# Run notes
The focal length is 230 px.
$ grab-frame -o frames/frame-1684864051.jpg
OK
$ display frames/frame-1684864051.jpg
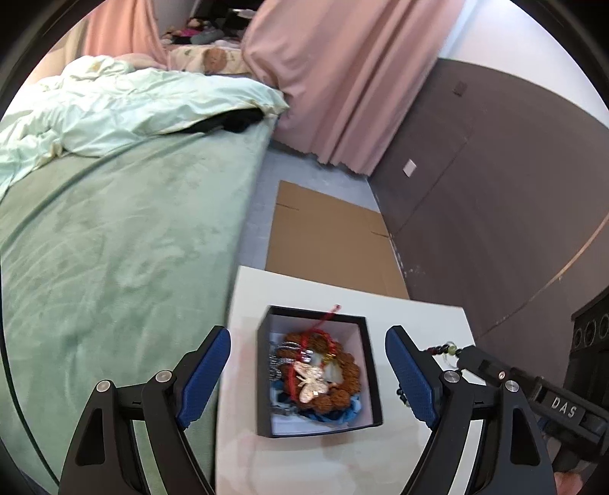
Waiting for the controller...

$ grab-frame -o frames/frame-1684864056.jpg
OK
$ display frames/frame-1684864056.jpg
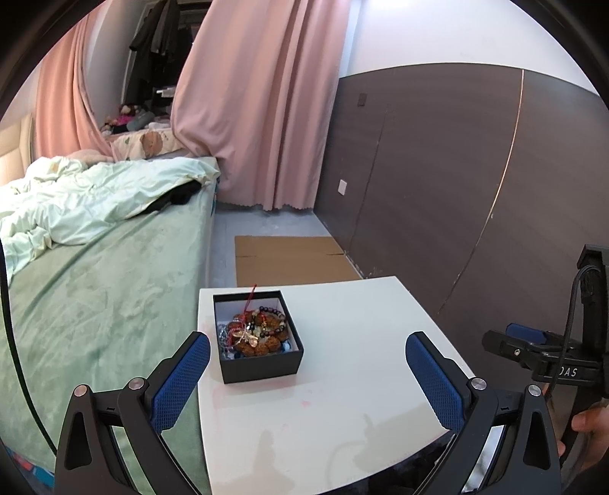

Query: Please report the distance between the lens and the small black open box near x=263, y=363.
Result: 261 millimetres
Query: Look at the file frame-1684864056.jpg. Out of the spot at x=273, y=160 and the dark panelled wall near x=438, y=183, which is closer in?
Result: the dark panelled wall near x=438, y=183
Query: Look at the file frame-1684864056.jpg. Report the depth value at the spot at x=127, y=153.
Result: 1221 millimetres
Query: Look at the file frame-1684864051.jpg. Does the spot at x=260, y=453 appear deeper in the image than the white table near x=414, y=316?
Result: no
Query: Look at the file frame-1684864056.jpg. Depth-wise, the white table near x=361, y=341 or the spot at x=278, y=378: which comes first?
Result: the spot at x=278, y=378
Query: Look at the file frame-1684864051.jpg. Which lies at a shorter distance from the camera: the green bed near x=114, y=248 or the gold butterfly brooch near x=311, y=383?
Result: the gold butterfly brooch
